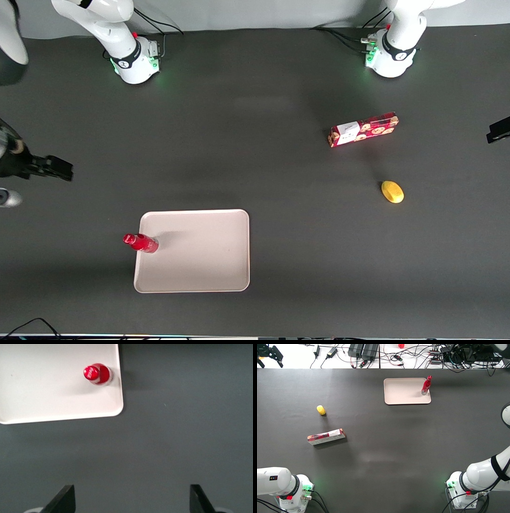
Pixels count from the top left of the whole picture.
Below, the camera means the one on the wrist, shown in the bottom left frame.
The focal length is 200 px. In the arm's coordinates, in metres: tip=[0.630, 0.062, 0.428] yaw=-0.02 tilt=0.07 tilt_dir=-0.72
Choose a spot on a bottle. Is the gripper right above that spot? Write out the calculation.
Bottle: at (96, 375)
Spot straight below the gripper: (132, 413)
Offset right in the picture ≈ -0.066 m
Offset up in the picture ≈ 0.104 m
Picture right, in the arm's axes = (cos(yaw), sin(yaw)) = (cos(-0.02), sin(-0.02)) = (1.000, -0.020)
Picture up, in the arm's axes = (-sin(yaw), cos(yaw)) = (0.020, 1.000)
Move = offset right × picture right + offset up × picture up = -0.066 × (1.000, -0.020) + 0.104 × (0.020, 1.000) = (-0.064, 0.105) m
Target = tip + move = (0.630, 0.062) + (-0.064, 0.105) = (0.566, 0.167) m
Distance to move = √((-0.064)² + 0.105²) = 0.123 m
Lined up (within 0.02 m)? 0.123 ≥ 0.02, so no
